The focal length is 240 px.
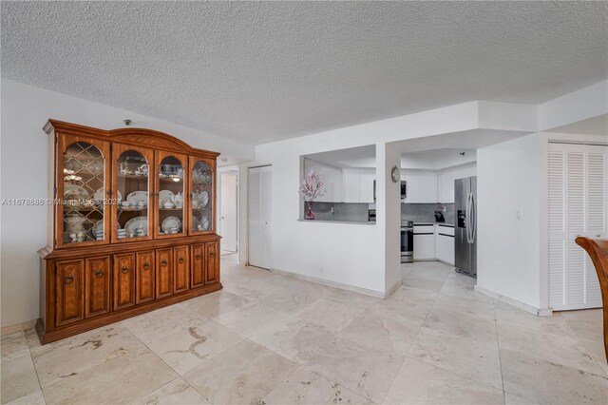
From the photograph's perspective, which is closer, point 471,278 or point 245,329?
point 245,329

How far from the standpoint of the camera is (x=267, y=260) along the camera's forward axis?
15.0 ft

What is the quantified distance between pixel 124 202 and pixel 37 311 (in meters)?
1.31

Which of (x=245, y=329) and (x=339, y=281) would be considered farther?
(x=339, y=281)

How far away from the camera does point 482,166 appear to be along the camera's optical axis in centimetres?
345

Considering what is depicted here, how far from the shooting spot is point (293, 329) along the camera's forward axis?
2402 mm

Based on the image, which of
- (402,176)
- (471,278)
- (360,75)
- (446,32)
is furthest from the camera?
(402,176)

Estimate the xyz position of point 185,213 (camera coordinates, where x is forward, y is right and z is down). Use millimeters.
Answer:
(3184, -1569, 145)

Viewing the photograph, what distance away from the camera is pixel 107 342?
214 cm

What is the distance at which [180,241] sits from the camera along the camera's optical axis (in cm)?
306

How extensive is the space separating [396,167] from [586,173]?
2.11 m

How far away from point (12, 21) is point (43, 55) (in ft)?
1.33

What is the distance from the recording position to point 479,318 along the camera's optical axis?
2635mm

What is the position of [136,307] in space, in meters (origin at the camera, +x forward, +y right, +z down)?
(2.66, -1.86, 1.16)

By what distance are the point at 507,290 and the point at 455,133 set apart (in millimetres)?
2117

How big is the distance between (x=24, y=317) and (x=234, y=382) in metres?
2.32

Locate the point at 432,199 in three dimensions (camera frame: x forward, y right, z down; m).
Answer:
(5.70, 3.05, -0.08)

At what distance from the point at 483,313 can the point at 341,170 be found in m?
3.68

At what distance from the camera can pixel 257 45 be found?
1713 millimetres

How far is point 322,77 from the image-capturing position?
7.06 ft

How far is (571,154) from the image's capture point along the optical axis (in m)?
2.81

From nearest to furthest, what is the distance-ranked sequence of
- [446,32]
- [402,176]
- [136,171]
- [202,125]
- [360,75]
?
[446,32]
[360,75]
[136,171]
[202,125]
[402,176]

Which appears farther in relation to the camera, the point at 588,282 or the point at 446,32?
the point at 588,282
